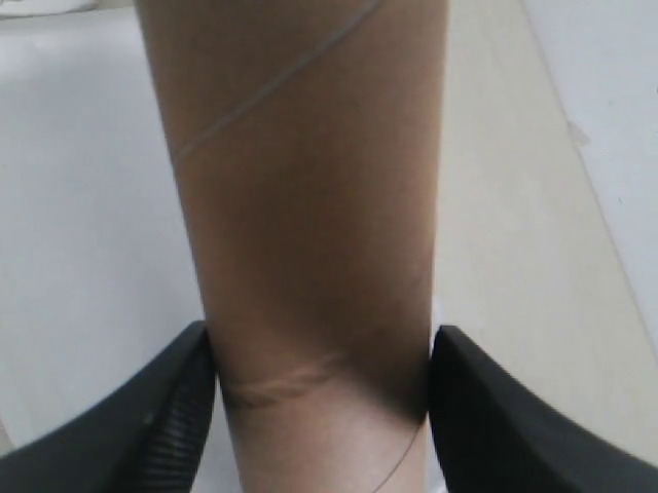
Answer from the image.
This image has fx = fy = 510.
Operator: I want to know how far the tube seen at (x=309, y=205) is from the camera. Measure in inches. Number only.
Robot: 3.0
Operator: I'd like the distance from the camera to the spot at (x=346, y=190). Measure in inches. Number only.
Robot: 3.0
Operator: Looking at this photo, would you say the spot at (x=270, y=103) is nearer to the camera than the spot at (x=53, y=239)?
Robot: yes
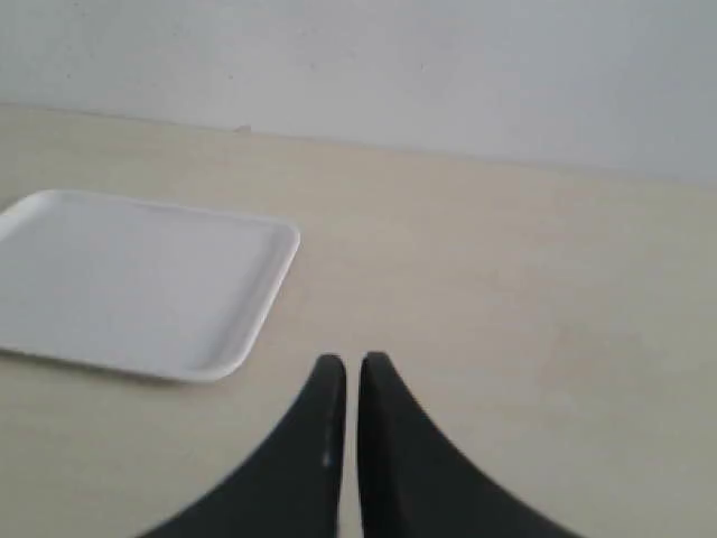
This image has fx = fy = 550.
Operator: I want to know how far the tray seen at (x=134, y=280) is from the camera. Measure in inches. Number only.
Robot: 17.3
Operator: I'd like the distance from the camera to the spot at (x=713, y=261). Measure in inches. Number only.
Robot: 20.9
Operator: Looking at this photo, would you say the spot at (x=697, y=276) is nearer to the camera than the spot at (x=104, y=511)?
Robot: no
